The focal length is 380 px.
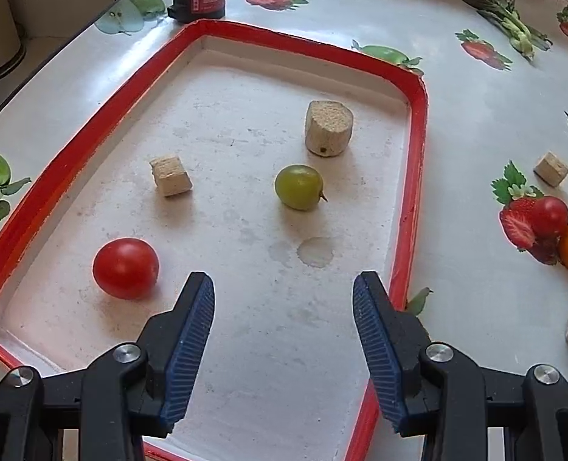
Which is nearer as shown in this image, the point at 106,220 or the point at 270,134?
the point at 106,220

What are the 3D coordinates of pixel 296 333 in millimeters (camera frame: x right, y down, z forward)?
(6, 53, 186)

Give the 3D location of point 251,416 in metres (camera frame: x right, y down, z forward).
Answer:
(-0.015, 0.089, 0.162)

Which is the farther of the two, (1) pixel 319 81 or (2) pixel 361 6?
(2) pixel 361 6

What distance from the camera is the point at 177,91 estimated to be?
27.2 centimetres

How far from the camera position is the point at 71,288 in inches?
7.15

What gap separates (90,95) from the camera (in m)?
0.263

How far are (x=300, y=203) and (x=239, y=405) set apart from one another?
0.377 feet

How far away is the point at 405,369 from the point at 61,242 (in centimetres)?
19.9

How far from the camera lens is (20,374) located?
68 mm

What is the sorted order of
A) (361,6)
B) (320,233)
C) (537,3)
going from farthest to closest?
(537,3)
(361,6)
(320,233)

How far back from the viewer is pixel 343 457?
0.507ft

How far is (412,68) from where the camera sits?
32.7 cm

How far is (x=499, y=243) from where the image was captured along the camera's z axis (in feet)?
0.749

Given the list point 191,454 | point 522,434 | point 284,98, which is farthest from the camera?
point 284,98

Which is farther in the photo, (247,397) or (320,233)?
(320,233)

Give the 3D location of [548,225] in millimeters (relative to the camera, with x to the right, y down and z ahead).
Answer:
(188, 3, 220)

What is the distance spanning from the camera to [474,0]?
1.491 ft

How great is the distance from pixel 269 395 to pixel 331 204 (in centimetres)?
11.9

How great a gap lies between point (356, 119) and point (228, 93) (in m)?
0.102

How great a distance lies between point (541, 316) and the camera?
20.1 centimetres

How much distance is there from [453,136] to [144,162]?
240 millimetres

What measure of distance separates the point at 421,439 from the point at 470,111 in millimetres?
277
